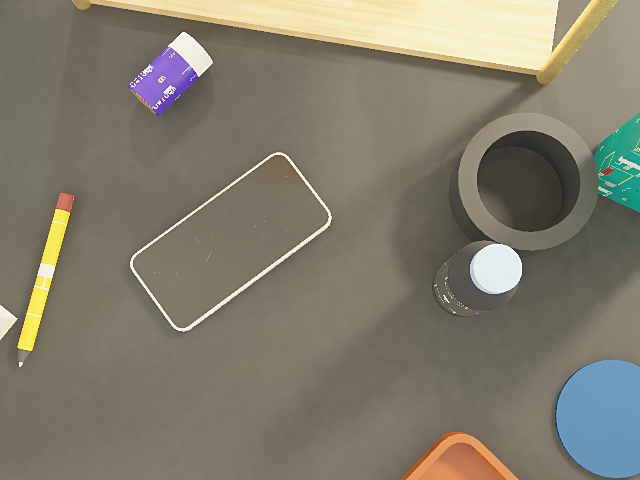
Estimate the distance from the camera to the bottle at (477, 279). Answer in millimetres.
529 millimetres.
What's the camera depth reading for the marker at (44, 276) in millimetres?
657 millimetres.
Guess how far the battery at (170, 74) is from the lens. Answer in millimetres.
658 millimetres.
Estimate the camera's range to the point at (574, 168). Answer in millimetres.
638 millimetres.
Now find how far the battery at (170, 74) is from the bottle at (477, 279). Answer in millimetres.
290 millimetres.
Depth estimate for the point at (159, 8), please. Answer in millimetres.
686 millimetres.
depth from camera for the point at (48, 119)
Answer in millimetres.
686 millimetres.
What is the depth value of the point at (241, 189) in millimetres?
669 millimetres.
